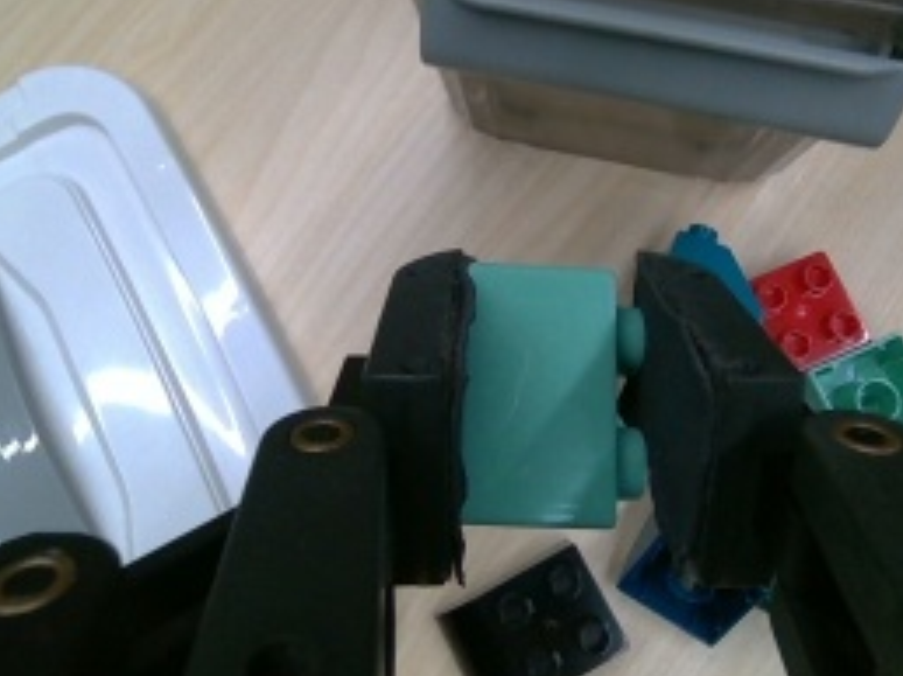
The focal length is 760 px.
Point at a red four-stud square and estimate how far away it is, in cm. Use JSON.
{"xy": [813, 323], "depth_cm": 23.1}
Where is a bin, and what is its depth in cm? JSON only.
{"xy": [684, 22], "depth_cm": 13.7}
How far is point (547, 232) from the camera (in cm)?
26.3
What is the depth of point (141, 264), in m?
0.258
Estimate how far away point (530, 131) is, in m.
0.253
